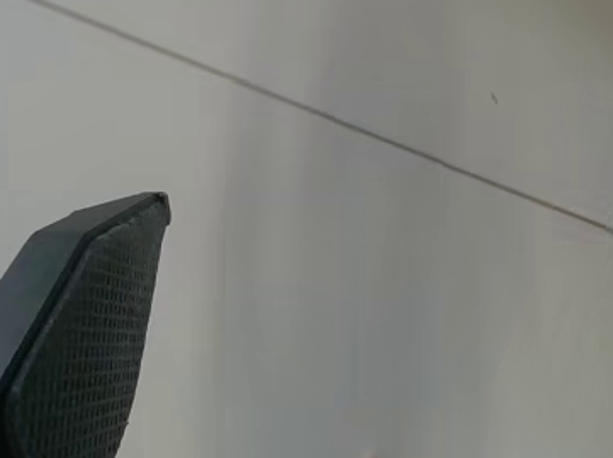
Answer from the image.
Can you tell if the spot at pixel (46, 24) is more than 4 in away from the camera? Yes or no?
yes
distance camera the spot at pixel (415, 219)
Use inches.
9.8 in
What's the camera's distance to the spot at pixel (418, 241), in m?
0.247 m
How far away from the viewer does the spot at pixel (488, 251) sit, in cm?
25.4 cm
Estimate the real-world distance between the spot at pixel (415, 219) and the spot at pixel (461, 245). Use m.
0.020 m
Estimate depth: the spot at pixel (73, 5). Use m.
0.234 m
